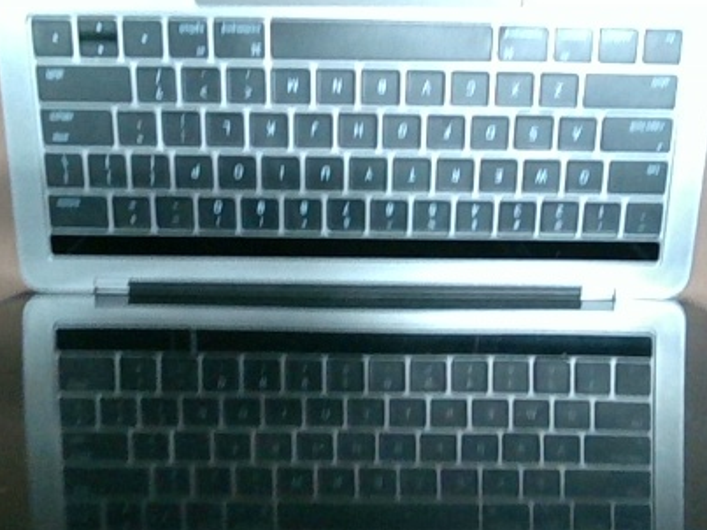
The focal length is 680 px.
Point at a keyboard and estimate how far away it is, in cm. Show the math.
Pixel: (228, 136)
Opposite edges: (43, 133), (675, 139)
Apparent size = √((675 - 43)² + (139 - 133)²) = 632 px
Real size ≈ 27.0 cm
Depth = focal length × real size / apparent size = 680 × 27.0 / 632 = 29.1 cm
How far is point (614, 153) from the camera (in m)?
0.29
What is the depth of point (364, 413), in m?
0.20
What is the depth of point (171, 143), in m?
0.29
